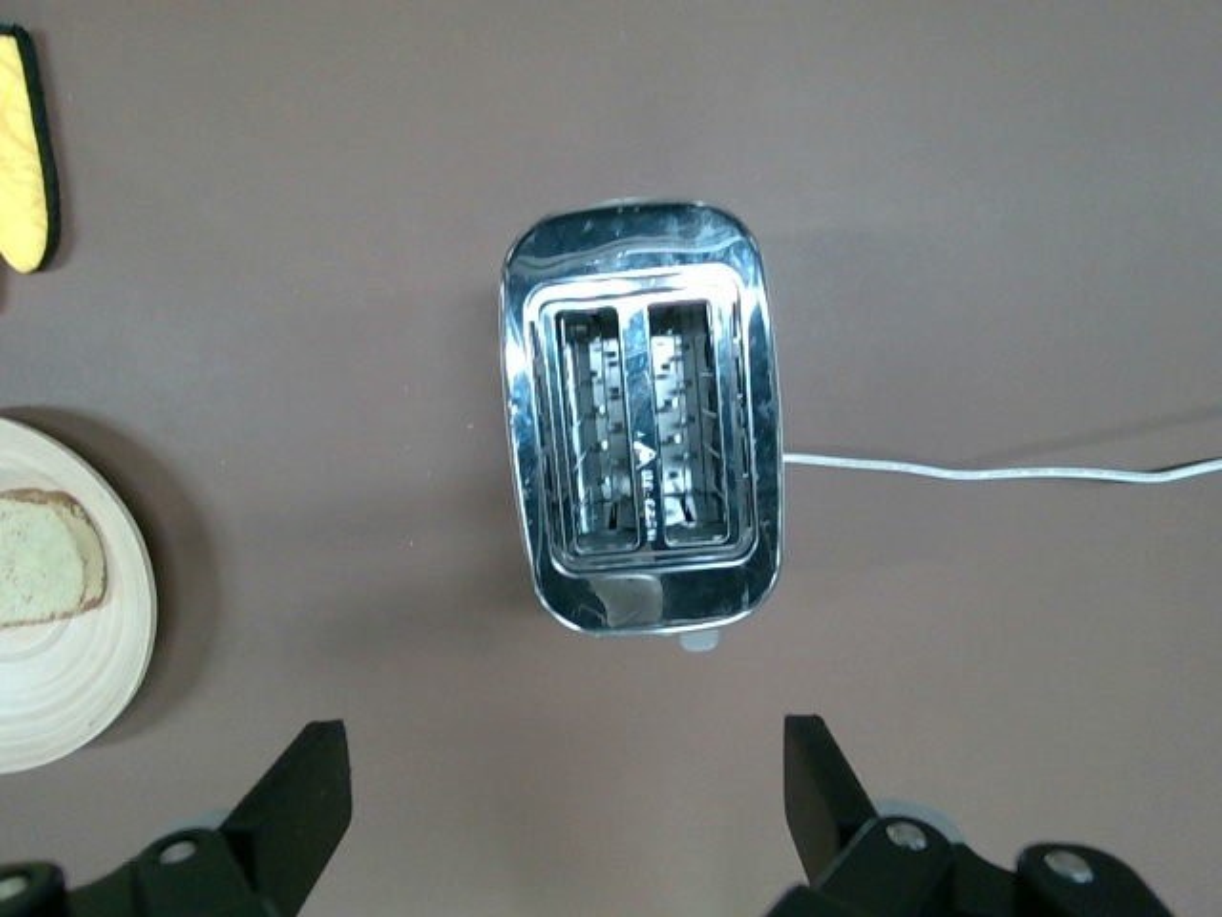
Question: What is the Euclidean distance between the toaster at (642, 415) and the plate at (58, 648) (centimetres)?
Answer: 55.6 cm.

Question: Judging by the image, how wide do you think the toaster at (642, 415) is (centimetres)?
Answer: 15.4 cm.

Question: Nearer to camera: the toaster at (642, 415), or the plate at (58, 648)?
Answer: The toaster.

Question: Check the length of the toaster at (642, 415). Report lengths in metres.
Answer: 0.244 m.

